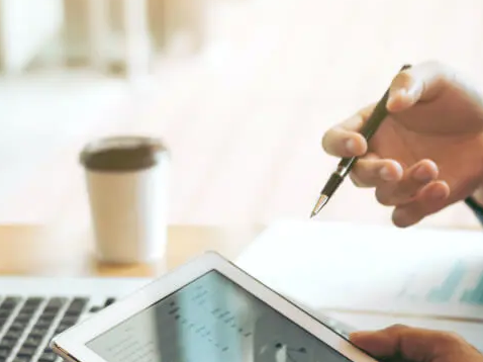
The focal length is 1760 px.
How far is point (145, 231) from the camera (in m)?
1.295
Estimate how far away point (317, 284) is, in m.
1.251
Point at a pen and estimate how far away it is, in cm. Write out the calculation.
Position in the image: (352, 159)
Opposite edges: (312, 217), (408, 65)
Size in pixels = √((408 − 312)² + (217 − 65)²) = 180 px
Physical size ≈ 11.9 cm
Distance from the camera = focal length × physical size / size in pixels = 1760 × 11.9 / 180 = 116.4 cm
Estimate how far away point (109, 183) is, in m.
1.281
